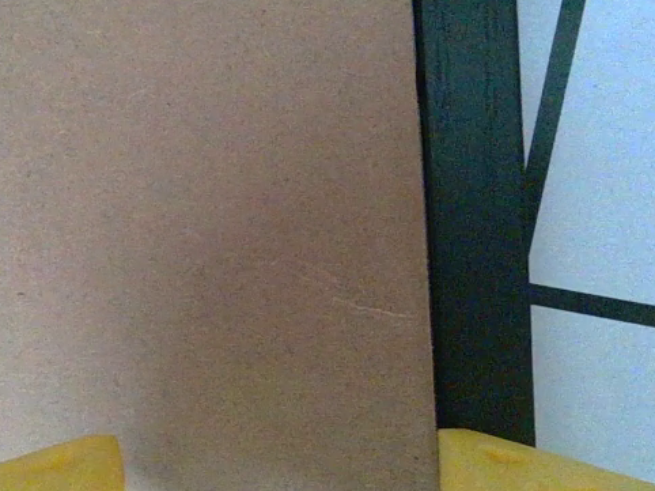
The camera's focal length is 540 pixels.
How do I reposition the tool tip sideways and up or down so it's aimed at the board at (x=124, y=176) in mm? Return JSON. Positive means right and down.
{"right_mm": -29, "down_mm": -40}

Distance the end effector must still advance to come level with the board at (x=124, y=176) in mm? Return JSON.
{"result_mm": 35}

